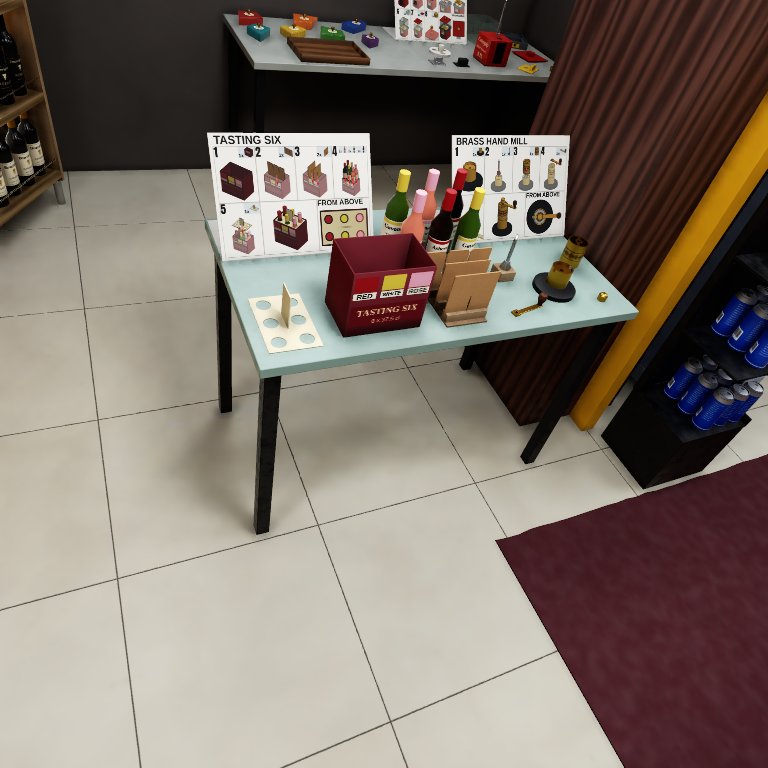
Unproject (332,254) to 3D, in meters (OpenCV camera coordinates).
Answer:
(-0.118, -0.298, 1.356)

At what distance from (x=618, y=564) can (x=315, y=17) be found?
2.81m

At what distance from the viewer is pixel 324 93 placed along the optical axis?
10.701ft

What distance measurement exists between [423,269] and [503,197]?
0.61 m

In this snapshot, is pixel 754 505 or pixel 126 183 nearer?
pixel 754 505

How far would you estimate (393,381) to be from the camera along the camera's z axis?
7.877 ft

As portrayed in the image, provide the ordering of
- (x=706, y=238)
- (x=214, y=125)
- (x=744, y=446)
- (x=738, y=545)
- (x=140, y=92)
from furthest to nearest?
(x=214, y=125) → (x=140, y=92) → (x=744, y=446) → (x=738, y=545) → (x=706, y=238)

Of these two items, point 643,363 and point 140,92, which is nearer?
point 643,363

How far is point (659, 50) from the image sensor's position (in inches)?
59.88

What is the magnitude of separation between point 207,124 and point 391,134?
1.10m

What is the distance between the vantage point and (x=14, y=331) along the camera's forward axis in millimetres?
2222

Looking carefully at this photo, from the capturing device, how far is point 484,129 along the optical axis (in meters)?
3.83

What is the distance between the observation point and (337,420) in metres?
2.20

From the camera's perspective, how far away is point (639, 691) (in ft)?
5.56

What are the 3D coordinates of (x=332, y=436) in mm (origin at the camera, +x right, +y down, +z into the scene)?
(-187, 191, 2147)

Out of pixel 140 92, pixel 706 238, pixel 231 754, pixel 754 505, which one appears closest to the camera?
pixel 231 754

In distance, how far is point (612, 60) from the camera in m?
1.66

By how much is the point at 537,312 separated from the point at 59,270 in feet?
6.66

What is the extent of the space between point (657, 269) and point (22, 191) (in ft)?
8.48

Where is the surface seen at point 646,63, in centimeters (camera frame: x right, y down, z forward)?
(69.5, -84.9, 156.2)

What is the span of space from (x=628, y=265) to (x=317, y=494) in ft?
4.07

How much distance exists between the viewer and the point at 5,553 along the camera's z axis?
165.0cm

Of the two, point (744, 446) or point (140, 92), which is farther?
point (140, 92)
